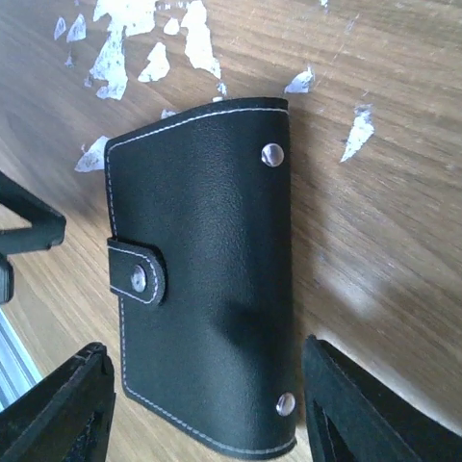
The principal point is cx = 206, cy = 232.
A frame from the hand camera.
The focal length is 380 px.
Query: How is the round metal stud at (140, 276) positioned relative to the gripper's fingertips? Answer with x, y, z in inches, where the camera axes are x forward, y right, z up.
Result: (1.5, -1.0, 0.7)
